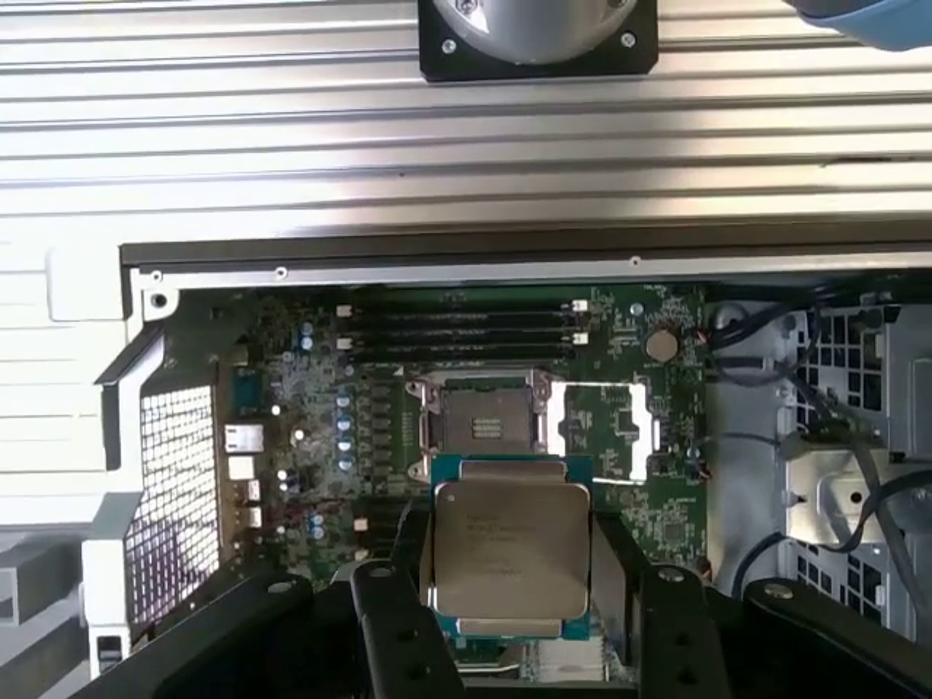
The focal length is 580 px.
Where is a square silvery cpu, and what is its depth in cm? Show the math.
Position in the image: (506, 555)
Edges: (511, 457), (511, 635)
Span in pixels = 635 - 457 = 178 px
Physical span ≈ 4.9 cm
Distance = focal length * physical span / span in pixels = 580 * 4.9 / 178 = 16.0 cm
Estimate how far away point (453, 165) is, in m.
0.39
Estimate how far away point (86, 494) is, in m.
0.41
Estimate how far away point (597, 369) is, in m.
0.37
